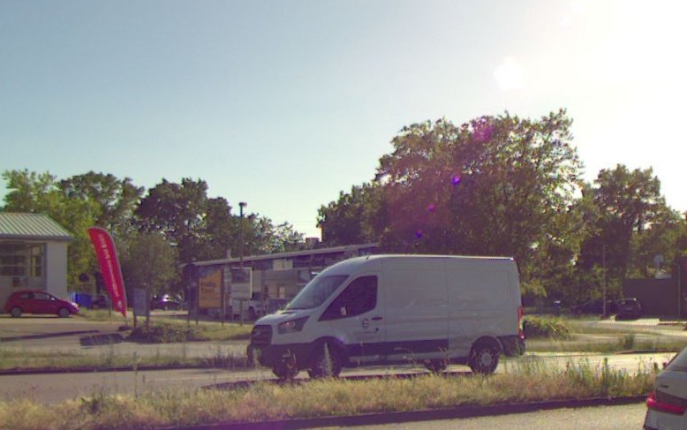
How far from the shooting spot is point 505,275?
18528mm

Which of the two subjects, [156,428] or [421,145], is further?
[421,145]

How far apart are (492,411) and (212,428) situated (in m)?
3.40

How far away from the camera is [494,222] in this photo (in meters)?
31.6

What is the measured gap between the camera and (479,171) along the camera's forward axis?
31.4 m

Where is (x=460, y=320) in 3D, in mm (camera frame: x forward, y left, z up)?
(17810, -2441, -2098)

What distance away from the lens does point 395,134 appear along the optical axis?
34.0 meters

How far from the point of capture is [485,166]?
102 feet

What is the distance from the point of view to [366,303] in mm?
16848

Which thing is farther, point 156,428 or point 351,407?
point 351,407

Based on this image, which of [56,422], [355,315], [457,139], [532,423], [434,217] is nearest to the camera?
[56,422]

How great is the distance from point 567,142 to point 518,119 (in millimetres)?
2035

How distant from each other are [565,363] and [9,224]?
163ft

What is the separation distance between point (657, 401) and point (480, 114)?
98.6ft

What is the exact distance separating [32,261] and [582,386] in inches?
2316

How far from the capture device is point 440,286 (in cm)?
1769

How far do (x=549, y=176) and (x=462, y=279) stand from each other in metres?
16.0

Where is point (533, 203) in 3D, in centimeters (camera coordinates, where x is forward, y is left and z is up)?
(3183, -701, 40)

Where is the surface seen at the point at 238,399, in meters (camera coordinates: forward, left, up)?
(9.35, 1.12, -1.92)

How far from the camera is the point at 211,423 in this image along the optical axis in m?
8.80

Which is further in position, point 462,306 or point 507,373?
point 462,306

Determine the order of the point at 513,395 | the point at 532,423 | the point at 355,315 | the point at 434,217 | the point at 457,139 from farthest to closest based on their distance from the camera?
the point at 457,139 > the point at 434,217 > the point at 355,315 > the point at 513,395 > the point at 532,423

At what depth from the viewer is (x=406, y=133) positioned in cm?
3143
